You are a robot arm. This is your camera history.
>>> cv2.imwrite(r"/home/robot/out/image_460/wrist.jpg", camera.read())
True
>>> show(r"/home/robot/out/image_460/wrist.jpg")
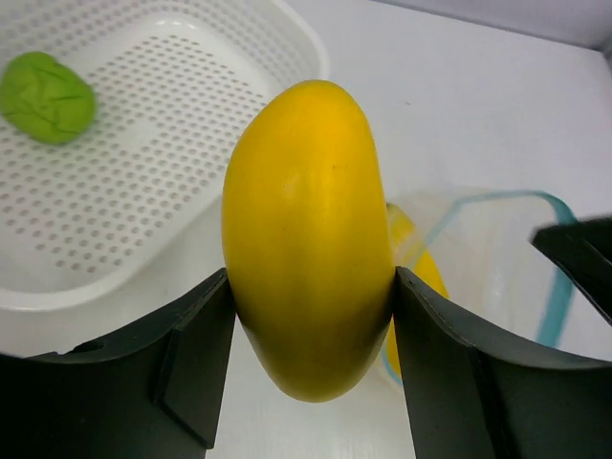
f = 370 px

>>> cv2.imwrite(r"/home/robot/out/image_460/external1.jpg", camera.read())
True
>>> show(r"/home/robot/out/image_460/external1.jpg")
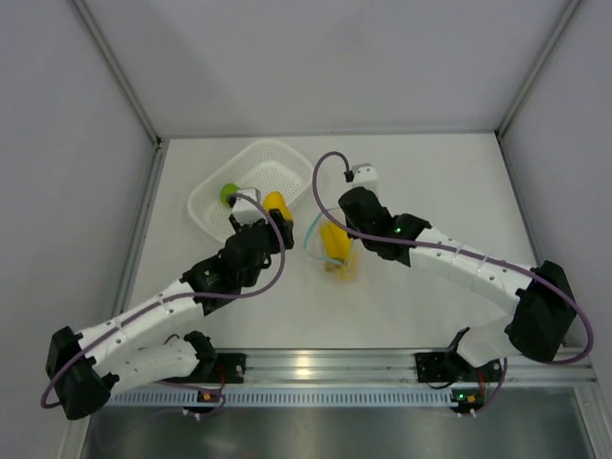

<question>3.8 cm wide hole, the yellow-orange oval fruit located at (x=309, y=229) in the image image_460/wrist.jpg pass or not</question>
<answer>No</answer>
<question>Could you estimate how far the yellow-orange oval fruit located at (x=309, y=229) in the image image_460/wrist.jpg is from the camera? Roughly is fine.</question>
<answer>About 10 cm from the camera.</answer>
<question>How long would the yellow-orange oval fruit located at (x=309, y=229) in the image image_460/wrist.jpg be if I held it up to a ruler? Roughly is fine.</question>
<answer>It measures roughly 10 cm.</answer>
